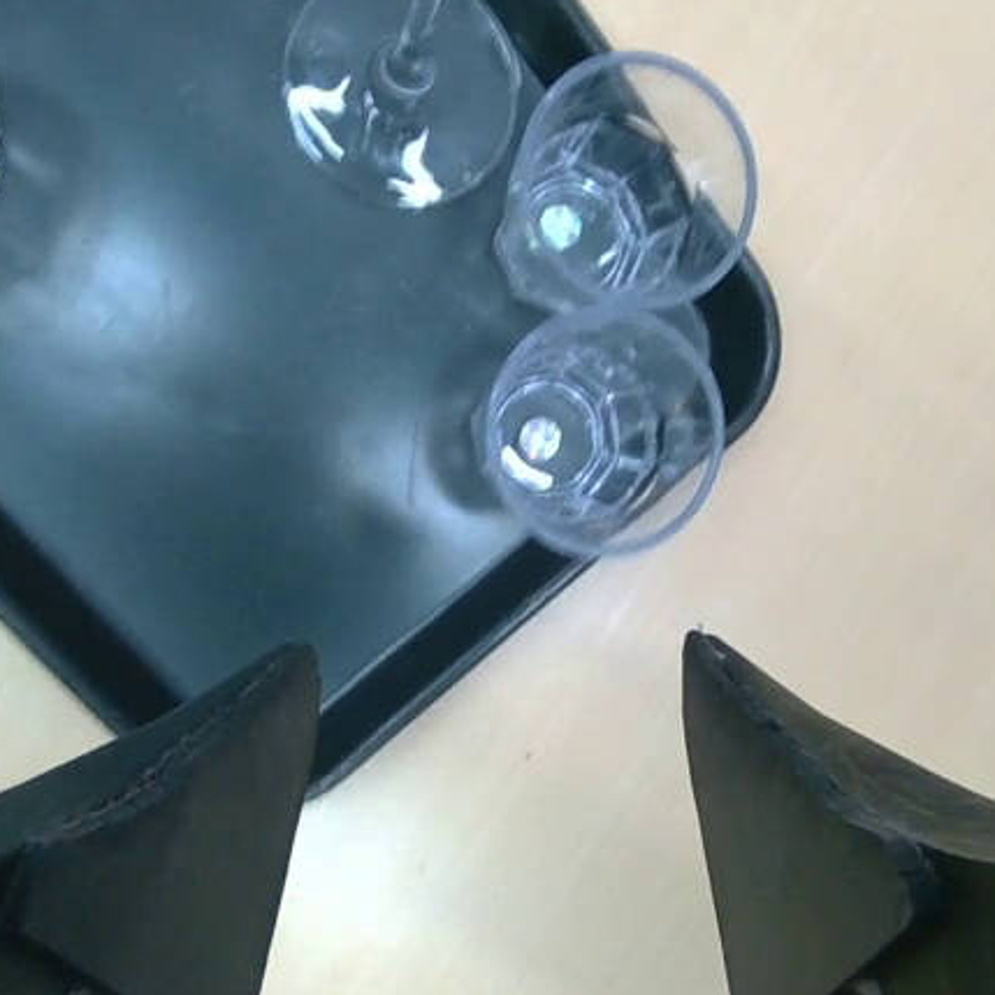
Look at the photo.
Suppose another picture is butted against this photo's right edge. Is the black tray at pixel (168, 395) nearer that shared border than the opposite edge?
no
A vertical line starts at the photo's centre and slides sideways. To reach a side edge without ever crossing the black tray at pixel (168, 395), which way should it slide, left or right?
right
